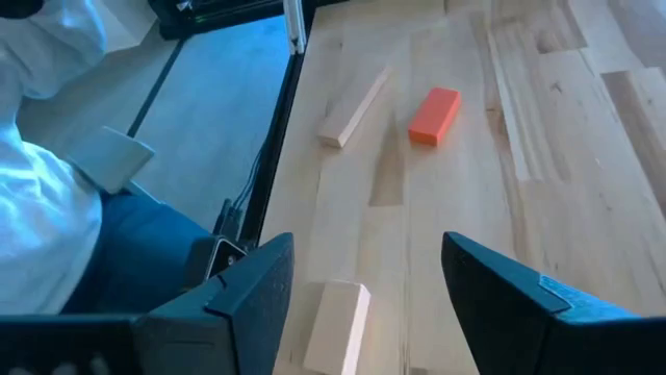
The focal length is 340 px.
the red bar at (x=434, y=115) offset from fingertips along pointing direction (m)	0.23
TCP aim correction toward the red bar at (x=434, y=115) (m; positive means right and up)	+0.08, +0.01
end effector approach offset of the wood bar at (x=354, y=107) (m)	0.28
